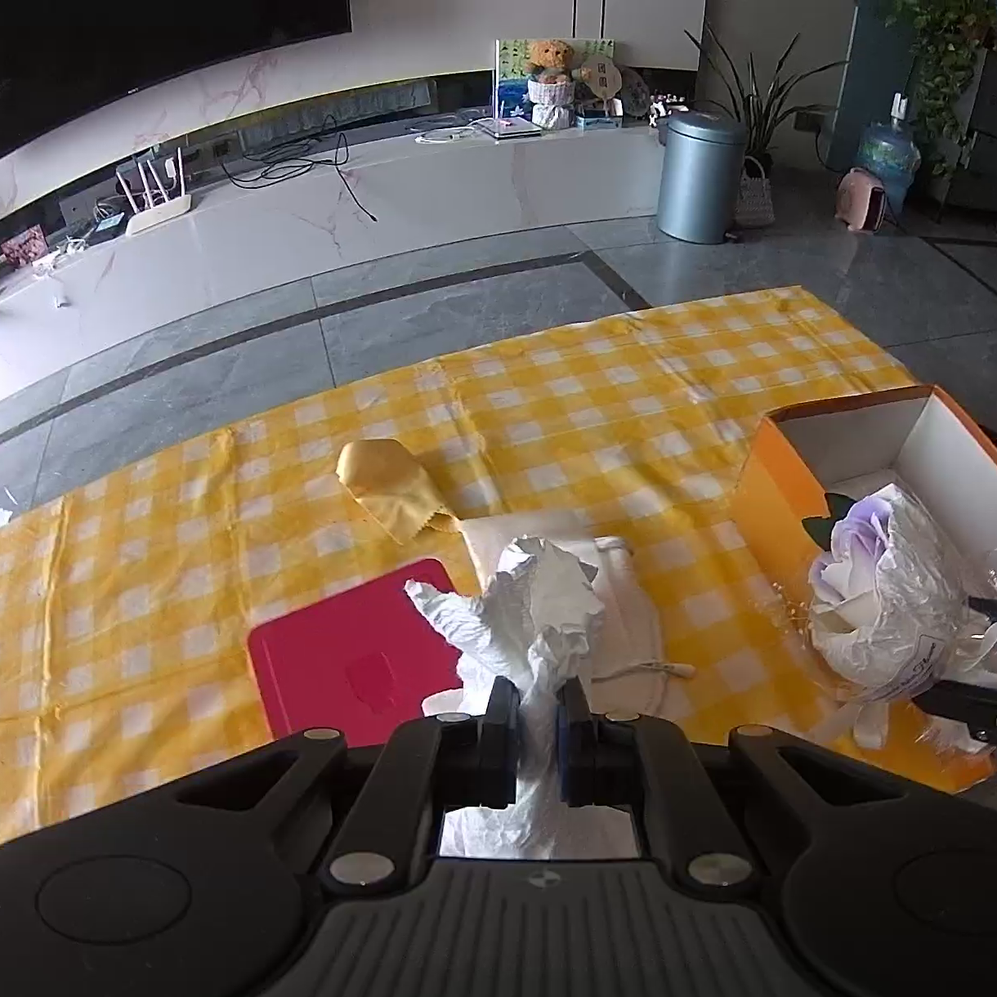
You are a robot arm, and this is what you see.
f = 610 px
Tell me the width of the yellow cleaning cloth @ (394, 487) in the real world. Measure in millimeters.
59

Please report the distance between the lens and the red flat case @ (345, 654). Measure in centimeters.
28.2

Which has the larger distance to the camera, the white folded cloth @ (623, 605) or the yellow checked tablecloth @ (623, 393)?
yellow checked tablecloth

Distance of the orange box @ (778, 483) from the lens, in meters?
0.415

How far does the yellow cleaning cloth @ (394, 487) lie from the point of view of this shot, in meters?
0.486

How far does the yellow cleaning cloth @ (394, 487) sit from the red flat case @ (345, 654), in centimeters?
22.9

